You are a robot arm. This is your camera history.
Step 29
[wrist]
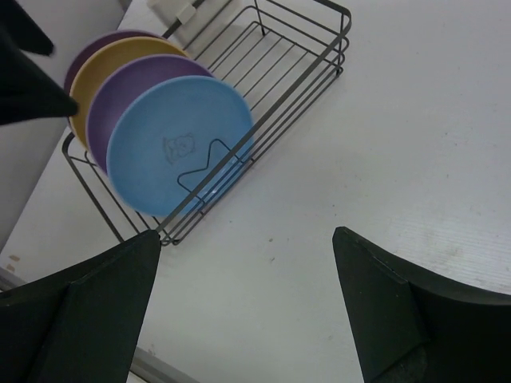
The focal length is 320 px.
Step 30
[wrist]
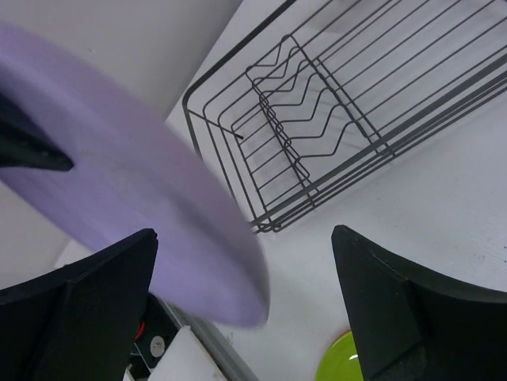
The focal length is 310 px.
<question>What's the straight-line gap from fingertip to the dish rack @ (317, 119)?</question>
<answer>around 33.3cm</answer>
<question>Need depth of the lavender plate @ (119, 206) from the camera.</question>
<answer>around 19.2cm</answer>
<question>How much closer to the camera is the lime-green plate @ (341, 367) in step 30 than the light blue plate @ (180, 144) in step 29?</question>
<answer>8.5cm</answer>
